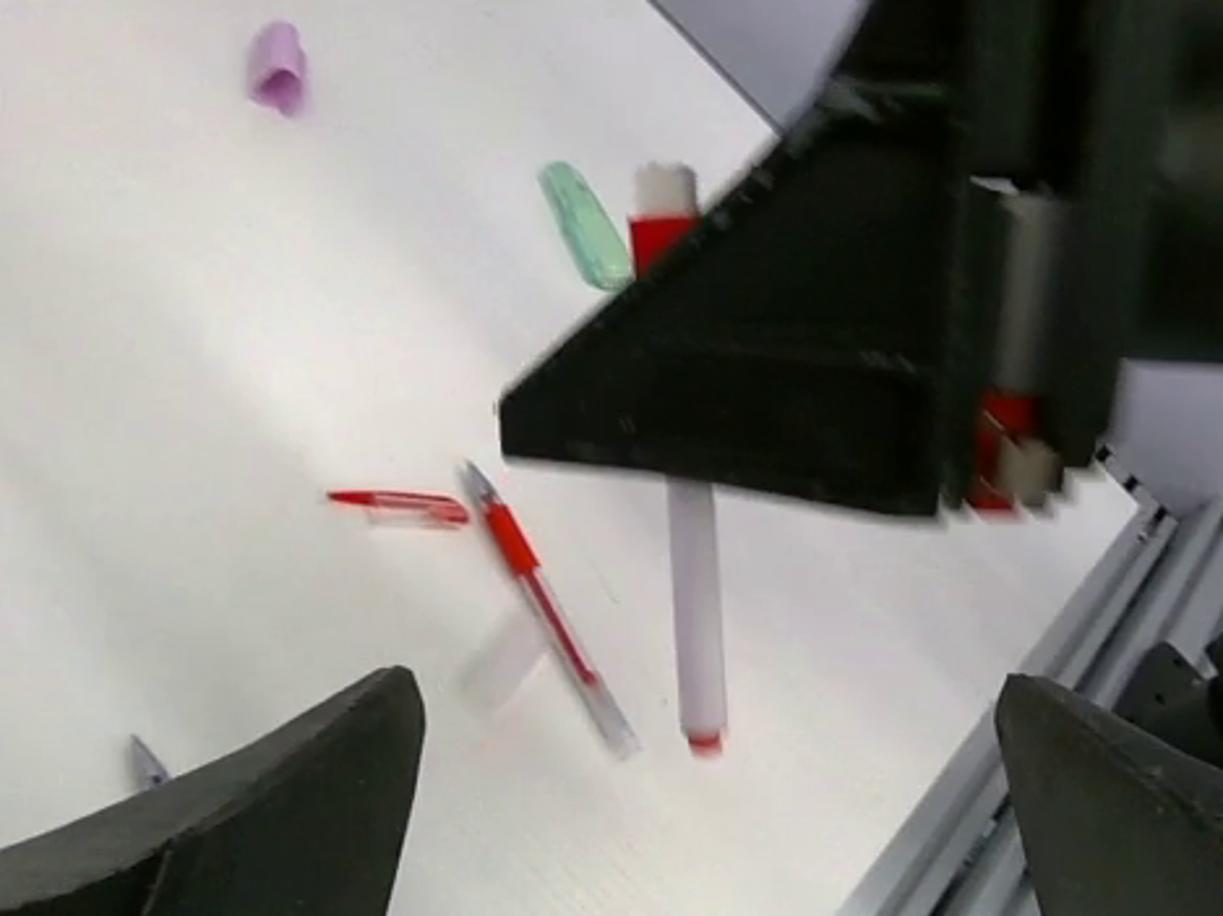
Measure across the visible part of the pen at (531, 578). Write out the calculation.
Real size: about 13.4 cm
Edges: (467, 463), (630, 755)
Size in the image = sqrt((630 - 467)^2 + (755 - 463)^2) = 334 px
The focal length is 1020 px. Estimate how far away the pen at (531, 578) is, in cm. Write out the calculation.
Distance from the camera = focal length * real size / size in the image = 1020 * 13.4 / 334 = 40.9 cm
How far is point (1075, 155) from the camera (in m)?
0.140
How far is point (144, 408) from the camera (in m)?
0.353
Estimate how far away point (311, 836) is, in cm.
10.8
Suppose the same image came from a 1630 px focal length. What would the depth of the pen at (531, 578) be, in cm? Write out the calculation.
Distance from the camera = focal length * real size / size in the image = 1630 * 13.4 / 334 = 65.4 cm
